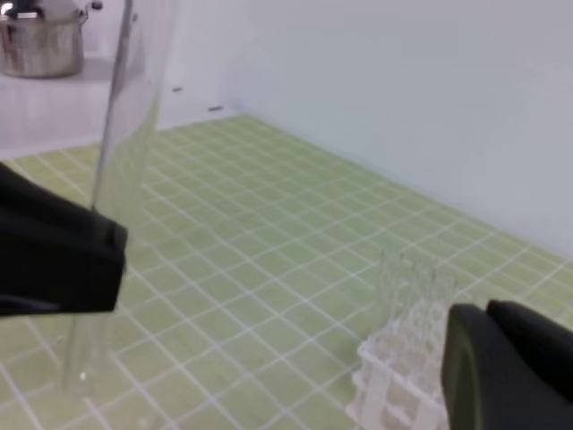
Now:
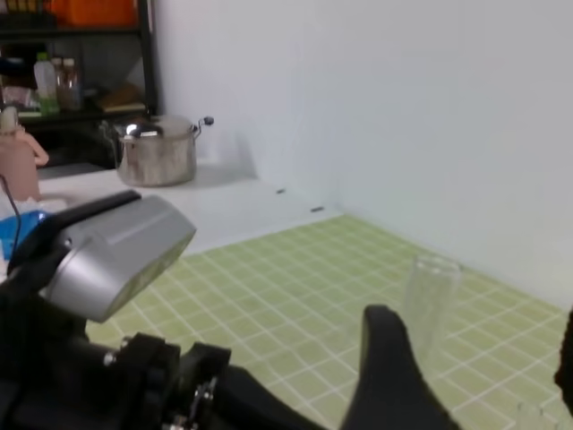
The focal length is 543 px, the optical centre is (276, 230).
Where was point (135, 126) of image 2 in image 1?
[11, 5]
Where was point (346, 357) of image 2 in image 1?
[237, 242]
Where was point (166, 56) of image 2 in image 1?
out of view
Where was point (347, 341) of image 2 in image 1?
[239, 228]
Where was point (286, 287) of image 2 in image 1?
[179, 179]
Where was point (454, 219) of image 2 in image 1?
[348, 117]
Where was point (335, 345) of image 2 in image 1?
[227, 231]
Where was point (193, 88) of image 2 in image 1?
out of view
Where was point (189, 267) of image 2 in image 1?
[74, 158]
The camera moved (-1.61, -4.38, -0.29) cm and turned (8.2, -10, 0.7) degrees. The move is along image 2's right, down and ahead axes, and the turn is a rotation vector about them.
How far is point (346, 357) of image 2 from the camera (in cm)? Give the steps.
In image 1: (237, 242)
Lens distortion: small
Without the rotation = (237, 242) rotated by (-8.2, 10, -0.7) degrees = (333, 321)
Shift in y = 321 - 357 = -36 px
Pixels from centre = 321 - 230 = 91 px
Depth = (focal length * move down - pixels from centre * move ahead) / shift = (543 * (-4.38) - 91 * (-0.29)) / (-36) = (-2378.34 - (-26.39)) / (-36) = -2351.95 / (-36) = 65.3 cm
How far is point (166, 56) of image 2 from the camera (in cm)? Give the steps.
In image 1: out of view, so can't triangulate
Depth by eye ~ 171.7 cm
